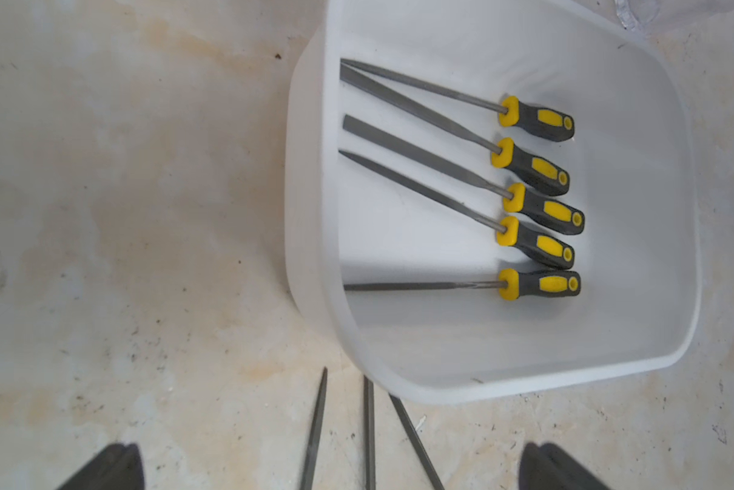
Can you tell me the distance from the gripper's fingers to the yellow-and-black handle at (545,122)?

About 9.1 inches.

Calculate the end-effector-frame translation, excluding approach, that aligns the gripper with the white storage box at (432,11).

2.2 inches right / 3.2 inches up.

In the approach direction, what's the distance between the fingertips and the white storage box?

About 5.6 inches.

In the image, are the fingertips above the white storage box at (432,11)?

No.

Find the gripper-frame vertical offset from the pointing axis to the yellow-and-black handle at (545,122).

0.9 inches up.

